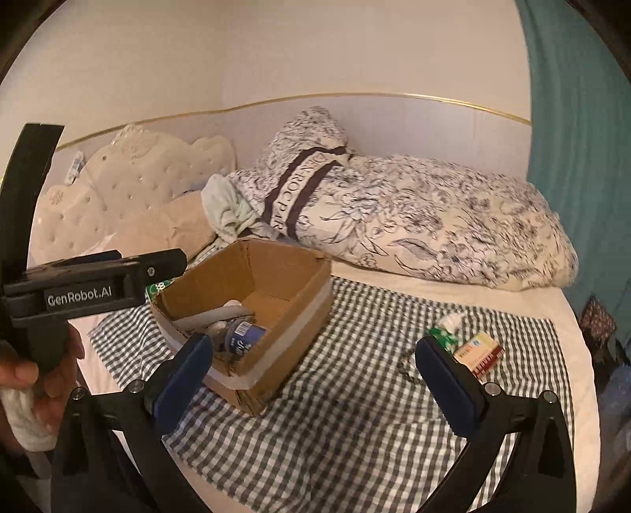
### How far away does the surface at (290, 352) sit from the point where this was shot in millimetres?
350 mm

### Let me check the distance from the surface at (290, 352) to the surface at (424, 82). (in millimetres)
1348 mm

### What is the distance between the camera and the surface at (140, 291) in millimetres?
85 mm

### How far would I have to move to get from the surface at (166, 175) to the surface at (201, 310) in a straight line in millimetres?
1220 mm

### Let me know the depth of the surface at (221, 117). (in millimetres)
1567 mm

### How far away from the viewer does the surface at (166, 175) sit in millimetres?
1227 mm

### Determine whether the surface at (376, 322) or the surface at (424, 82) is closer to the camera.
the surface at (376, 322)

